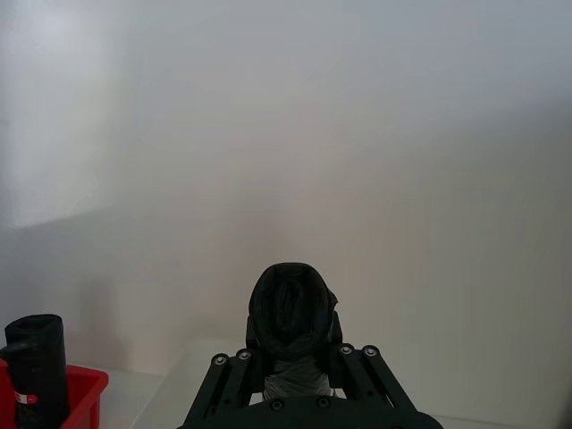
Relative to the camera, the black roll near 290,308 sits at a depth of 5.7 inches.
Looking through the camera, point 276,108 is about 17.0 inches away.
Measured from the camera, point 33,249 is 19.6 inches away.
